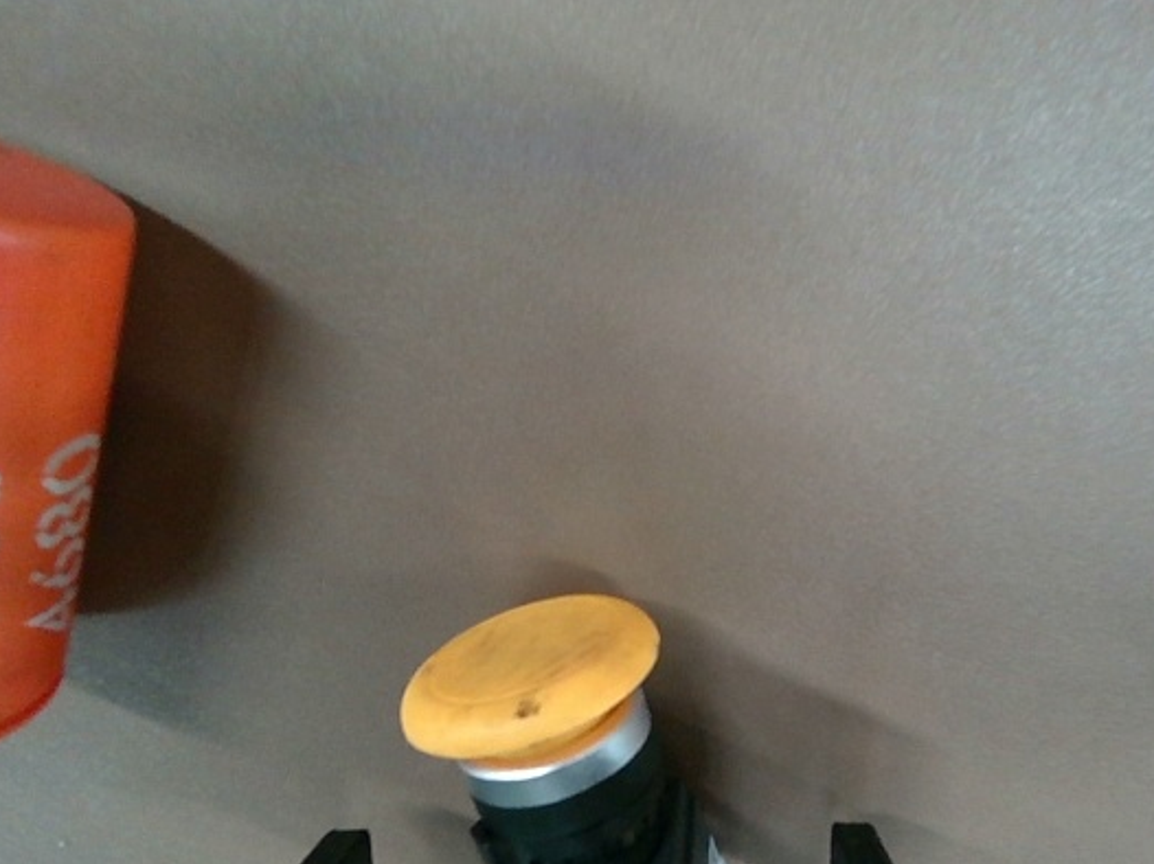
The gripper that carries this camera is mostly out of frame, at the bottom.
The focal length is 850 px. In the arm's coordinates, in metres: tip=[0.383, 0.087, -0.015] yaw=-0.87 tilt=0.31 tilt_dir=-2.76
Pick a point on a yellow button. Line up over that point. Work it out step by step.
Yellow button: at (532, 676)
Where the gripper would land: (605, 852)
Gap right in the picture ≈ -0.004 m
Gap up in the picture ≈ 0.054 m
Picture right, in the arm's axes = (cos(yaw), sin(yaw)) = (cos(-0.87), sin(-0.87)) = (0.645, -0.764)
Picture up, in the arm's axes = (-sin(yaw), cos(yaw)) = (0.764, 0.645)
Move = gap right × picture right + gap up × picture up = -0.004 × (0.645, -0.764) + 0.054 × (0.764, 0.645) = (0.039, 0.038) m
New position = tip + move = (0.383, 0.087) + (0.039, 0.038) = (0.422, 0.125) m
Length of the move = √(0.039² + 0.038²) = 0.054 m
Lined up before moving (within 0.02 m)? 0.054 ≥ 0.02, so no
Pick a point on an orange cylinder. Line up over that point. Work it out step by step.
Orange cylinder: at (40, 235)
Where the gripper would land: (605, 852)
Gap right in the picture ≈ -0.057 m
Gap up in the picture ≈ 0.115 m
Picture right, in the arm's axes = (cos(yaw), sin(yaw)) = (cos(-0.87), sin(-0.87)) = (0.645, -0.764)
Picture up, in the arm's axes = (-sin(yaw), cos(yaw)) = (0.764, 0.645)
Move = gap right × picture right + gap up × picture up = -0.057 × (0.645, -0.764) + 0.115 × (0.764, 0.645) = (0.051, 0.118) m
New position = tip + move = (0.383, 0.087) + (0.051, 0.118) = (0.434, 0.205) m
Length of the move = √(0.051² + 0.118²) = 0.129 m
Lined up before moving (within 0.02 m)? 0.129 ≥ 0.02, so no
